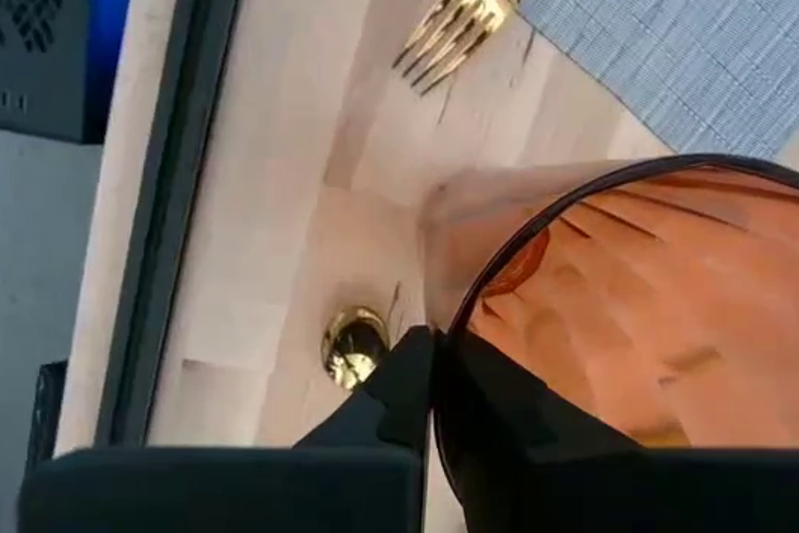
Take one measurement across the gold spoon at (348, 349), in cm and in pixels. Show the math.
Real size ≈ 3.9 cm
Edges: (328, 374), (378, 313)
Apparent size = √((378 - 328)² + (374 - 313)²) = 79 px
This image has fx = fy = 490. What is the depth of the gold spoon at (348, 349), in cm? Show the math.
Distance from the camera = focal length · real size / apparent size = 490 · 3.9 / 79 = 24.2 cm
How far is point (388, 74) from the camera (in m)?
0.218
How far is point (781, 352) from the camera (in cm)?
11.4
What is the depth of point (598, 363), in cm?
13.4
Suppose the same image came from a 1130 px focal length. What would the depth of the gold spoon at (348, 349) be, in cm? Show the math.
Distance from the camera = focal length · real size / apparent size = 1130 · 3.9 / 79 = 55.8 cm
